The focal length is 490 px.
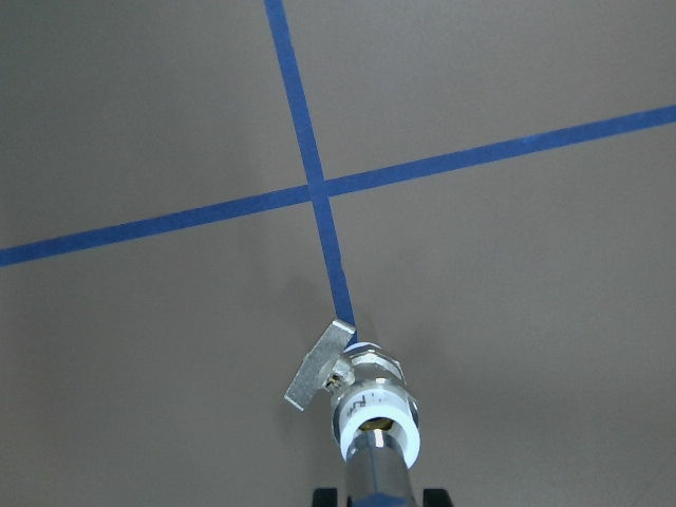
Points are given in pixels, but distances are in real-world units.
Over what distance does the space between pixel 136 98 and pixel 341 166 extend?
0.121 meters

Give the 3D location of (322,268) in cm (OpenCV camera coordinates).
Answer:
(-0.9, 1.0, 28.5)

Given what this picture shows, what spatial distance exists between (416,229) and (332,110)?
0.084m

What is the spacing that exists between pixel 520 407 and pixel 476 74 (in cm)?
19.8

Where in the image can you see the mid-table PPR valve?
(373,407)

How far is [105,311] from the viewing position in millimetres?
286

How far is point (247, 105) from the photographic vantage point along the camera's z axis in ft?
0.902

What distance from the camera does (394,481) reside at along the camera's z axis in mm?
156

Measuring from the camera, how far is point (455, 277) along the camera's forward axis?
11.29 inches

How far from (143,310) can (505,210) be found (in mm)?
220

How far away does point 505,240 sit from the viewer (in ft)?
0.934

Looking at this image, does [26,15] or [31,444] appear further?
[31,444]

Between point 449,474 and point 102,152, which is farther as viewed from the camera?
point 449,474

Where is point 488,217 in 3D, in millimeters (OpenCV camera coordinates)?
(87, -20, 283)

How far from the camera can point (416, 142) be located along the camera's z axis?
0.278m

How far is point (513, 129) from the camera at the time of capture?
0.278m

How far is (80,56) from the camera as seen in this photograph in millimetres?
271

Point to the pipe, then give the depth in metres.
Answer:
(375,482), 0.154 metres
